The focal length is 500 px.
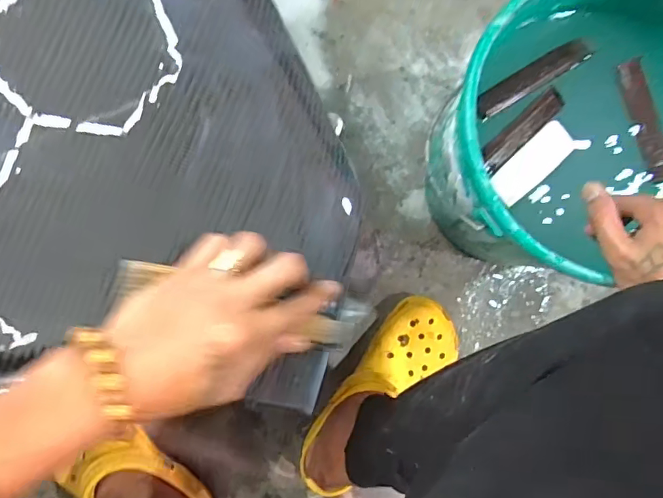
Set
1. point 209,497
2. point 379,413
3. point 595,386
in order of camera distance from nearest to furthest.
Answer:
1. point 595,386
2. point 379,413
3. point 209,497

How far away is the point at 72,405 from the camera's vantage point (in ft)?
0.88

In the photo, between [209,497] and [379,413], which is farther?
[209,497]

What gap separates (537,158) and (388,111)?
25.5 cm

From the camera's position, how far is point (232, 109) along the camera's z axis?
1.201ft

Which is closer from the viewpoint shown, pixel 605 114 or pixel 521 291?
pixel 605 114

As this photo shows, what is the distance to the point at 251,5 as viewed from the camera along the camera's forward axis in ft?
1.23

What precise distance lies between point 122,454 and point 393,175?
46.3cm

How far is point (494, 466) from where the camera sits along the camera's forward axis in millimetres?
283

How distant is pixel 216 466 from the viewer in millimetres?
634

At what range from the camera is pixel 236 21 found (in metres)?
0.37

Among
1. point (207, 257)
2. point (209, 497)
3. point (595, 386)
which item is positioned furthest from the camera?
point (209, 497)

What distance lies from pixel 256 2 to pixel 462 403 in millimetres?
327

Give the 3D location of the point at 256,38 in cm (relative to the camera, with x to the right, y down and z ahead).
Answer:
(-5.6, -15.6, 37.2)

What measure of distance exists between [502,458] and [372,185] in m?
0.43

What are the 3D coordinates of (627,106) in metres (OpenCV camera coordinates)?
(0.290, -0.140, 0.493)

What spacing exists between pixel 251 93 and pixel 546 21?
30.0 centimetres

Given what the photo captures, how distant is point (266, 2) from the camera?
38.8cm

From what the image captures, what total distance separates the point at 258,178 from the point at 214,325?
0.12 metres

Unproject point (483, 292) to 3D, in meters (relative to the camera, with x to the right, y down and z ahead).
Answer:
(0.201, 0.057, 0.663)

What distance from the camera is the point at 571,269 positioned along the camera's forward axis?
413 mm

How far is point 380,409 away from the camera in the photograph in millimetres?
477
